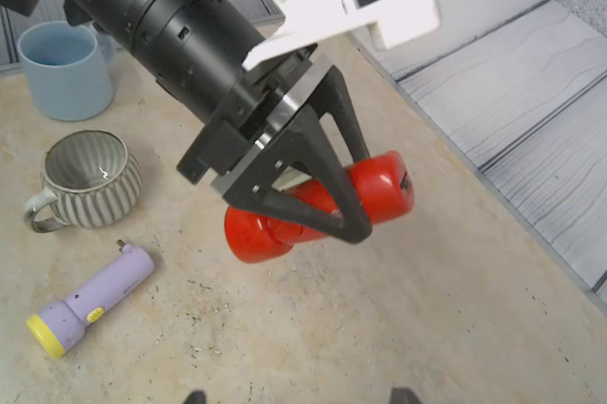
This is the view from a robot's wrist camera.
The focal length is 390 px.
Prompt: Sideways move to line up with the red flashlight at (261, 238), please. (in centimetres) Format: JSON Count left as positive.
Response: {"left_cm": 3.0}

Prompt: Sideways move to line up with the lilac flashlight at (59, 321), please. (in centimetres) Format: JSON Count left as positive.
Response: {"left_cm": 23.0}

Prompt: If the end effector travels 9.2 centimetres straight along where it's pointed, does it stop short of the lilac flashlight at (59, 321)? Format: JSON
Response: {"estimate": true}

